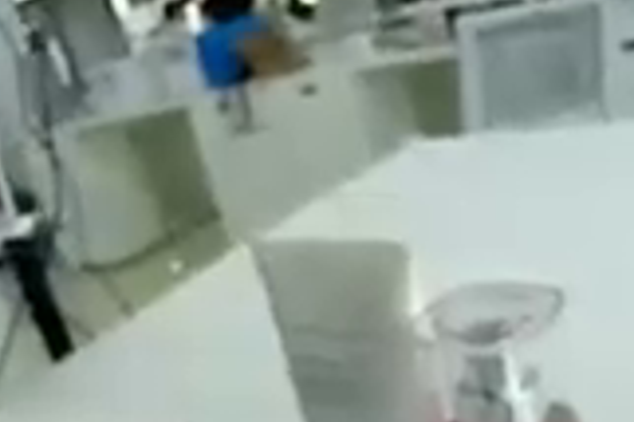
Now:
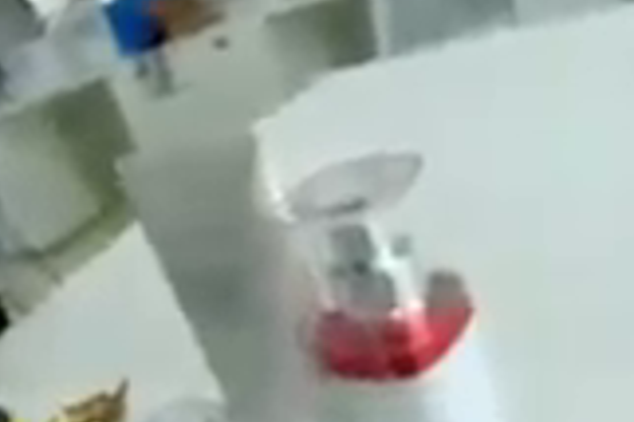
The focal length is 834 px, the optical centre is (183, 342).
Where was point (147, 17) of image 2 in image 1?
[236, 52]
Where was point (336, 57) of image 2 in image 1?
[423, 121]
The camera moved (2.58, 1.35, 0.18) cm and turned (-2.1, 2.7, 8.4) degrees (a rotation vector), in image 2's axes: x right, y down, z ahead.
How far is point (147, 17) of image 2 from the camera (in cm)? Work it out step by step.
In image 1: (236, 52)
Lens distortion: too large to triangulate
Depth ~ 311.1 cm
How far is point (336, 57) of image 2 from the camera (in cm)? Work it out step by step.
In image 1: (423, 121)
Lens distortion: too large to triangulate
Depth ~ 264.7 cm
